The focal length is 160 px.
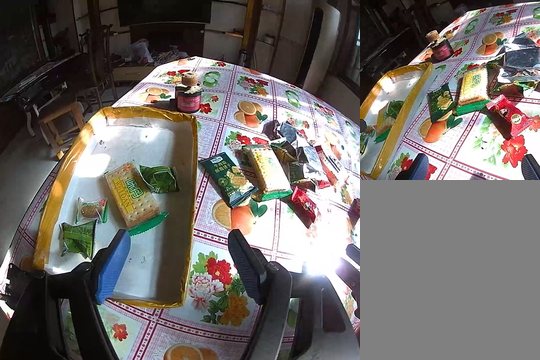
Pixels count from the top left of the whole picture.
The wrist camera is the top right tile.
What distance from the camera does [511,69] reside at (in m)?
0.211

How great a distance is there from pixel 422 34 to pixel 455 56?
1.320m

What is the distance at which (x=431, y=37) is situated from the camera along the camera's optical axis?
0.416 meters

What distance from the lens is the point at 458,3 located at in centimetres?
243.0

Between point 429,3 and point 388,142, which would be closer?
point 388,142

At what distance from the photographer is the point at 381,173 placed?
220 millimetres

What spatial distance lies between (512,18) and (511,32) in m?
0.069

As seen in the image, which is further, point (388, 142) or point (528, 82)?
point (388, 142)

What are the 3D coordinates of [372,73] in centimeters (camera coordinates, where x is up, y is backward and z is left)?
(21.8, -160.7, 89.6)

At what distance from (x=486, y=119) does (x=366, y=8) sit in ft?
12.268

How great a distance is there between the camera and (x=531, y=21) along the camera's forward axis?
33.7 cm

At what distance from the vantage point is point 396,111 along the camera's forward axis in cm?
32.7

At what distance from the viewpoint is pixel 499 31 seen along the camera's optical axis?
0.391 meters

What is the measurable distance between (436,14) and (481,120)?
9.985 ft

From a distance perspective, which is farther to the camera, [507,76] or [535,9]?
[535,9]

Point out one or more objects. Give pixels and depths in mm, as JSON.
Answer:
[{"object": "red candy packet", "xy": [508, 115], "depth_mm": 184}, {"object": "dark green biscuit packet", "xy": [440, 102], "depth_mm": 292}]

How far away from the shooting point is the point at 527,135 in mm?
168

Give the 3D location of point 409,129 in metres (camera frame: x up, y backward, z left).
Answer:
(-0.075, -0.292, 0.082)
